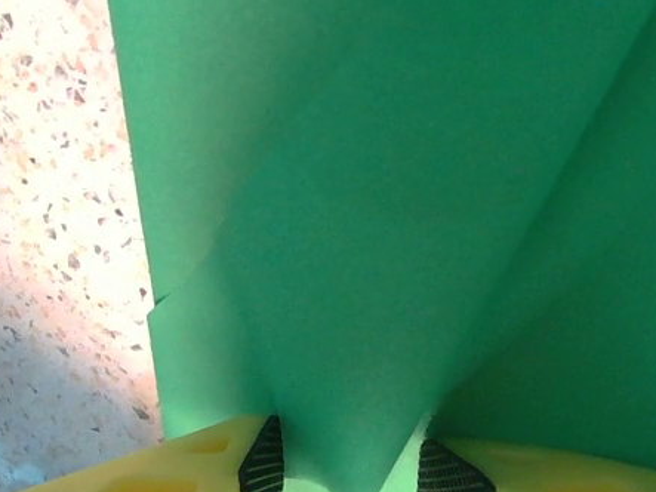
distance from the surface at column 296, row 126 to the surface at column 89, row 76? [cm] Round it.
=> ~4 cm
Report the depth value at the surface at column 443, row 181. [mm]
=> Somewhere near 69 mm.
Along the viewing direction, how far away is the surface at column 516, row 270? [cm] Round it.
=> I'd estimate 7 cm.
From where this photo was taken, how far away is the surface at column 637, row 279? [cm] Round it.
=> About 6 cm from the camera.
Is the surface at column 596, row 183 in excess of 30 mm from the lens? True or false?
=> true
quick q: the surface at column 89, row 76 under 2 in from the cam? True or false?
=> false
